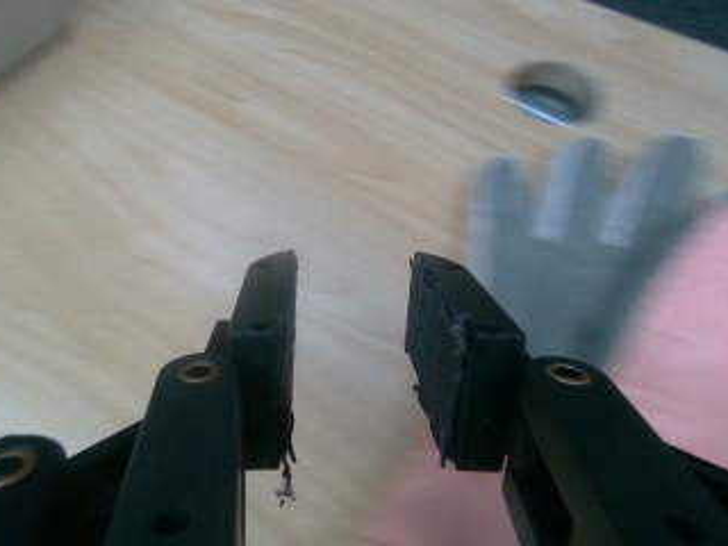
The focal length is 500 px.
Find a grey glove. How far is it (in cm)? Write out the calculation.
Location: (567, 253)
Edges: (472, 251), (667, 251)
Apparent size = 667 - 472 = 195 px
Actual size ≈ 8.9 cm
Depth = focal length * actual size / apparent size = 500 * 8.9 / 195 = 22.8 cm
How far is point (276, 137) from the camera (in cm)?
26.3
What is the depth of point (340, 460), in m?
0.19
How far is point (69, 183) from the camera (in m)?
0.25
